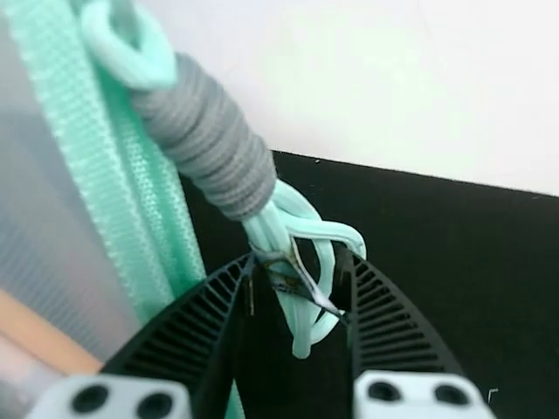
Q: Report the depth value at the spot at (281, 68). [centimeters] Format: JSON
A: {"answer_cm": 31.2}
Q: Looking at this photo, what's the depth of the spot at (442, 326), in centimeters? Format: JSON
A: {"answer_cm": 22.2}
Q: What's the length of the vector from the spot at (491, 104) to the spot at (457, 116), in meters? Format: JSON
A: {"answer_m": 0.023}
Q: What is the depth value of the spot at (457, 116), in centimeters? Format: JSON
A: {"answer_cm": 29.1}
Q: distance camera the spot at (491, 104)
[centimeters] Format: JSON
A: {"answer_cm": 27.9}
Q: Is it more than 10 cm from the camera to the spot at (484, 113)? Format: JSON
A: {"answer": true}
